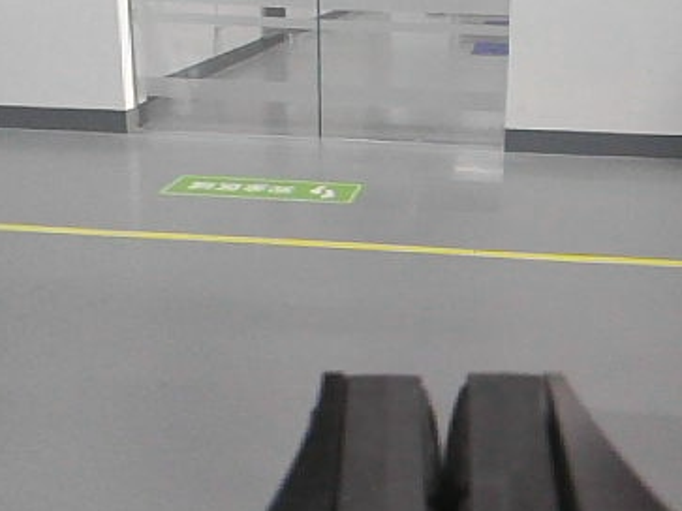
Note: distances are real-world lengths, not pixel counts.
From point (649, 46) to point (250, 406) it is two hundred seventy-two centimetres.
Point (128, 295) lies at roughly two hundred sixty-two centimetres from the camera.
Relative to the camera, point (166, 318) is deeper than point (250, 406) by forty-four centimetres.
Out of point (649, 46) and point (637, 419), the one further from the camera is point (649, 46).
